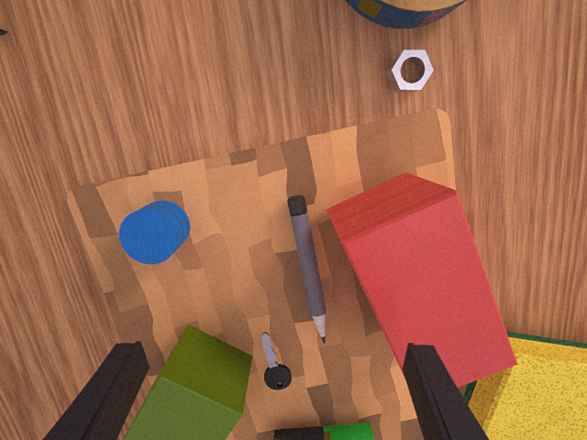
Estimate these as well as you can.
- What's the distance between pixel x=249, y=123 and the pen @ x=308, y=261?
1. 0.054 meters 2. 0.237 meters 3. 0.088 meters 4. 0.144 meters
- 3
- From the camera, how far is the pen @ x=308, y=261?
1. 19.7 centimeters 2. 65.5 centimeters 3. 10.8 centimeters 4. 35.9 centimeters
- 1
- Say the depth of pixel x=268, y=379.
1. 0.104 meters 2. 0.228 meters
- 2
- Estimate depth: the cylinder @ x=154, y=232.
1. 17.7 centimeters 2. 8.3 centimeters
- 1
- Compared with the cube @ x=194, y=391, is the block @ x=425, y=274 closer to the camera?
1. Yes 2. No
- 1
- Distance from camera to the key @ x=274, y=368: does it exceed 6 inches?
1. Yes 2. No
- 1
